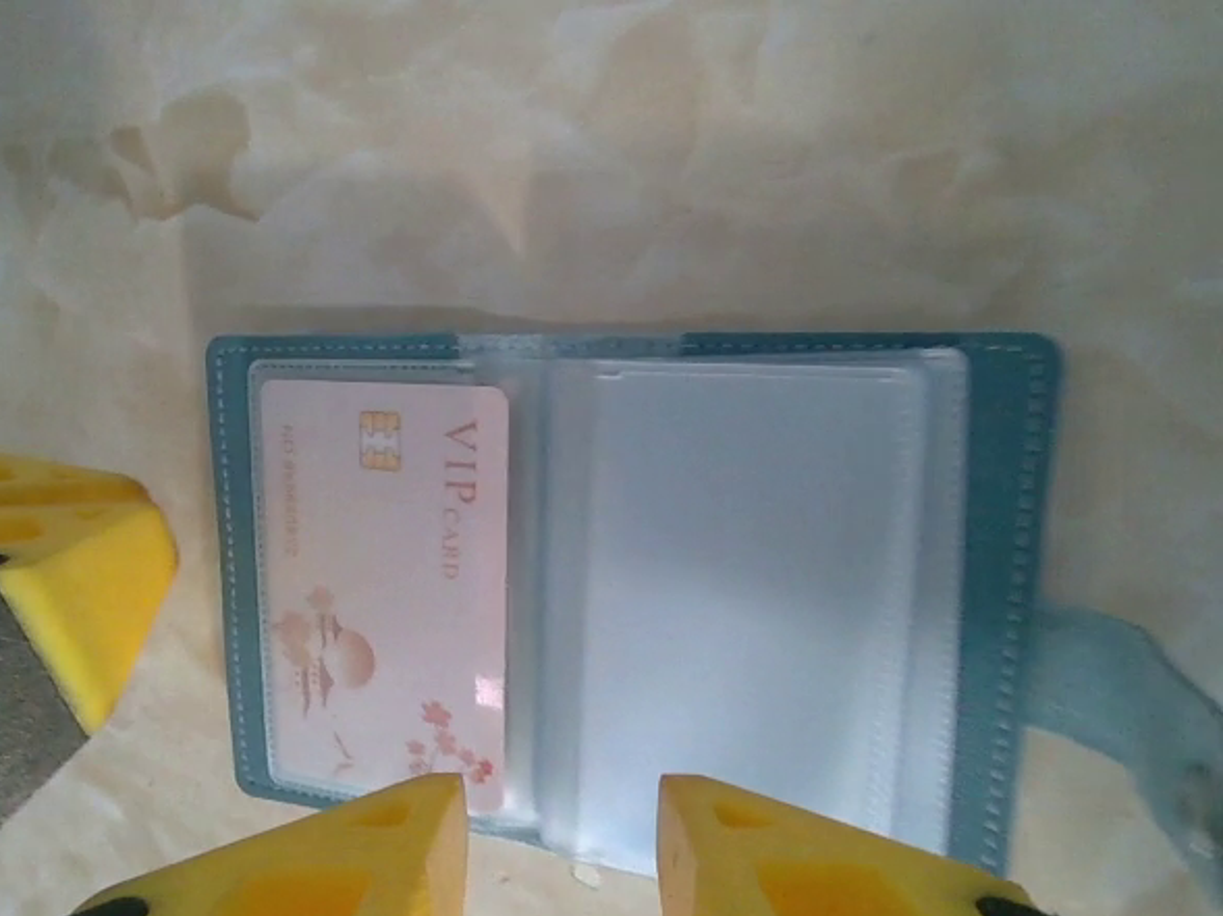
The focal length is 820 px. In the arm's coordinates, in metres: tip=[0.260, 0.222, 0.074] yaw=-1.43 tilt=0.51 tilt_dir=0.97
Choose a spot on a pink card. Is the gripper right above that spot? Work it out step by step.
Pink card: at (383, 601)
Spot straight below the gripper: (682, 673)
Error right in the picture ~ -0.060 m
Error up in the picture ~ 0.009 m
Picture right, in the arm's axes = (cos(yaw), sin(yaw)) = (cos(-1.43), sin(-1.43)) = (0.140, -0.990)
Picture up, in the arm's axes = (-sin(yaw), cos(yaw)) = (0.990, 0.140)
Move = error right * picture right + error up * picture up = -0.060 * (0.140, -0.990) + 0.009 * (0.990, 0.140) = (0.001, 0.061) m
Target = tip + move = (0.260, 0.222) + (0.001, 0.061) = (0.261, 0.283) m
Length of the move = sqrt(0.001**2 + 0.061**2) = 0.061 m
Lined up (within 0.02 m)? 0.061 >= 0.02, so no
